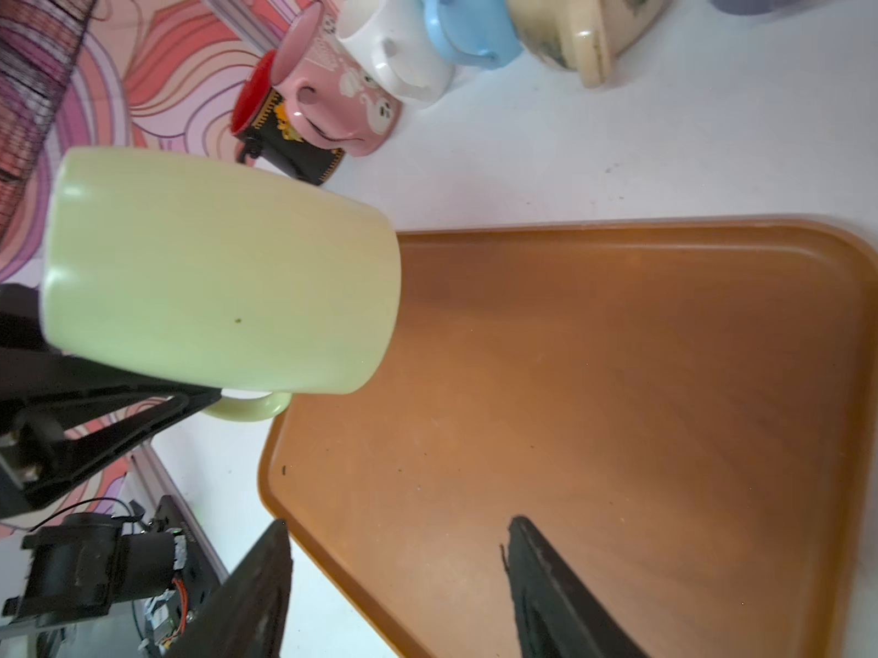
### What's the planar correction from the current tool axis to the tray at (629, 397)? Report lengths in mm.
125 to the right / 33 down

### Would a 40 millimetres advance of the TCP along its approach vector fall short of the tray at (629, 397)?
Yes

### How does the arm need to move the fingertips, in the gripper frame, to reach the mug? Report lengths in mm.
57 to the left / 50 up / 48 forward

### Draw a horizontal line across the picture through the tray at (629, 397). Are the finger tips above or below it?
Below

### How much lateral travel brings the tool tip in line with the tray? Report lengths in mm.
125 to the right

